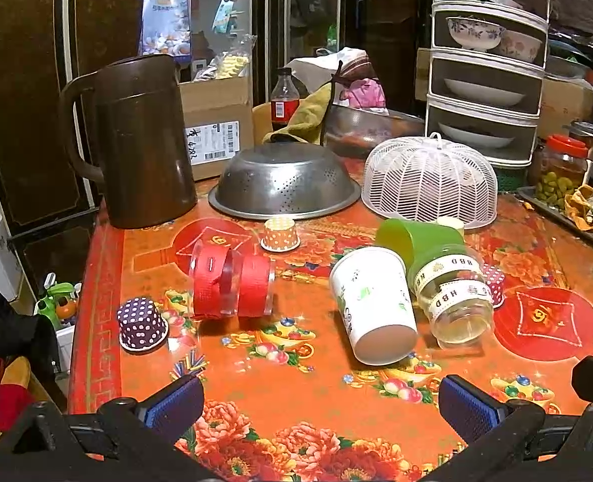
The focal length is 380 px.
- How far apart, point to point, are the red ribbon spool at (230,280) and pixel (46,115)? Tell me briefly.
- ~1.011 m
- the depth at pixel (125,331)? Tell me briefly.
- Depth: 0.305 m.
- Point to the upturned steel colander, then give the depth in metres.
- (285,182), 0.556 m
